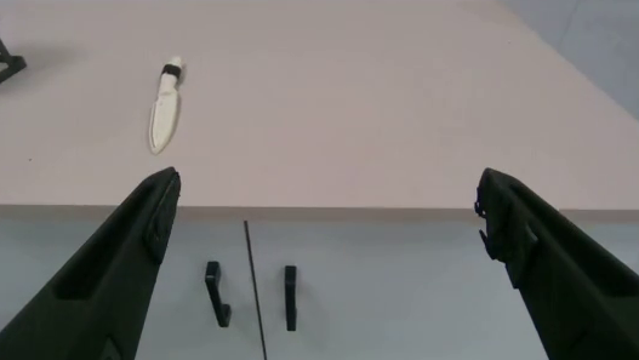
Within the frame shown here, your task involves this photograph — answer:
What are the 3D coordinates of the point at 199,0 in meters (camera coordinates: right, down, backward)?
(-0.224, -0.334, -0.734)

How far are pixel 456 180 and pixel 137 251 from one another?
34.7 centimetres

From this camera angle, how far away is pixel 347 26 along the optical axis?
670 millimetres

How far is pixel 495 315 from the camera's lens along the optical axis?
19.39 inches

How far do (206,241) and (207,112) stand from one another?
158 millimetres

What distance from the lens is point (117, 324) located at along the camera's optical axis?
0.076m

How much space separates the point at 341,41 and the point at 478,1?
350mm

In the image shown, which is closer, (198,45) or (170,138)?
(170,138)

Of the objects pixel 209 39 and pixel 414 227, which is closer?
pixel 414 227

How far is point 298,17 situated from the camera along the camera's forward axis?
2.256 ft

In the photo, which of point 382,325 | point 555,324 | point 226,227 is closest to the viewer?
point 555,324

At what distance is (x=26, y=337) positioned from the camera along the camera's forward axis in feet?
0.204

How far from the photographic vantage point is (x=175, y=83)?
498 millimetres

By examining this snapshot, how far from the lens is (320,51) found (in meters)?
0.594

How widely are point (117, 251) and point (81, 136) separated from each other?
1.317 ft

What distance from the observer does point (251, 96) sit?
49.0cm

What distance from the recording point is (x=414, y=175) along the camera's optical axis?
0.392 meters

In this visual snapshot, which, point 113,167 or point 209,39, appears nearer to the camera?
point 113,167

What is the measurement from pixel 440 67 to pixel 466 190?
0.861ft

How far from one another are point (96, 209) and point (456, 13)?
683 millimetres

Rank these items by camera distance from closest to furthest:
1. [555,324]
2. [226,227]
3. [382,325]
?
1. [555,324]
2. [226,227]
3. [382,325]

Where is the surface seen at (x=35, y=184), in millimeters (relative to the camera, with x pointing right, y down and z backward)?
(-268, 5, -362)

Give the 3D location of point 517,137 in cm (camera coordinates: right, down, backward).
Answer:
(21.8, -4.7, -44.5)
